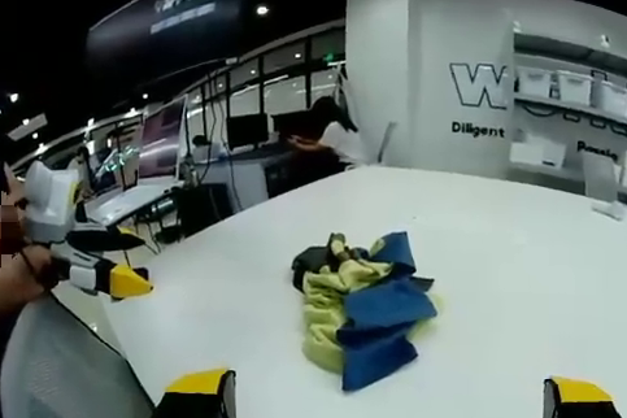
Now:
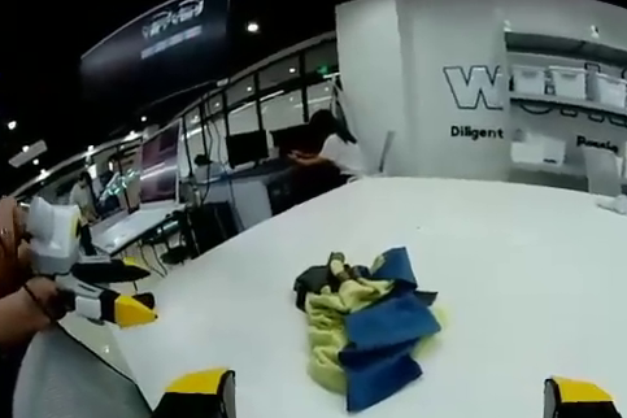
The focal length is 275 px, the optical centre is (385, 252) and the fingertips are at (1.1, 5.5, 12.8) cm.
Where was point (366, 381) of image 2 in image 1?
[363, 359]
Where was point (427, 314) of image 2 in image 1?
[424, 298]
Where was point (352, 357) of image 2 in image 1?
[350, 336]
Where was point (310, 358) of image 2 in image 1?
[306, 337]
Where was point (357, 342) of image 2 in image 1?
[355, 320]
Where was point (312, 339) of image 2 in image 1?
[308, 317]
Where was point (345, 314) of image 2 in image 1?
[344, 294]
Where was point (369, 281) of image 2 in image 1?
[369, 262]
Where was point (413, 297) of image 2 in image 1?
[410, 282]
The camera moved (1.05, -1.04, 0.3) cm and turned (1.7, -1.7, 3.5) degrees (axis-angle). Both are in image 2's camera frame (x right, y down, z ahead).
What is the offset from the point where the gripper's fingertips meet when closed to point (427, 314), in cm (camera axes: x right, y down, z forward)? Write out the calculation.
In image 1: (424, 298)
Lens distortion: small
Without the rotation = (424, 298) rotated by (-1.7, 1.7, -3.5) degrees = (436, 304)
Disparity in y = 304 − 314 = -10 px
Pixels from centre = 304 − 252 = 52 px
Depth = (focal length × move down − pixels from centre × move ahead) / disparity = (275 × (-1.04) − 52 × 0.3) / (-10) = (-286 − 15.6) / (-10) = -301.6 / (-10) = 30.2 cm
Right of the camera ≈ 4.7 cm
Down from the camera ≈ 7.0 cm
Offset = (right, down, depth) − fingertips = (4.7, 7.0, 30.2) − (1.1, 5.5, 12.8) = (3.6, 1.5, 17.4) cm
Would closing now pinch that exact spot? no
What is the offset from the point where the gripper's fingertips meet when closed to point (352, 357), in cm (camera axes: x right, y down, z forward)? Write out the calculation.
In image 1: (350, 336)
Lens distortion: too large to triangulate
Depth by eye ≈ 23.7 cm
Right of the camera ≈ -3.0 cm
Down from the camera ≈ 9.6 cm
Offset = (right, down, depth) − fingertips = (-3.0, 9.6, 23.7) − (1.1, 5.5, 12.8) = (-4.1, 4.1, 10.9) cm
Would closing now pinch that exact spot? no
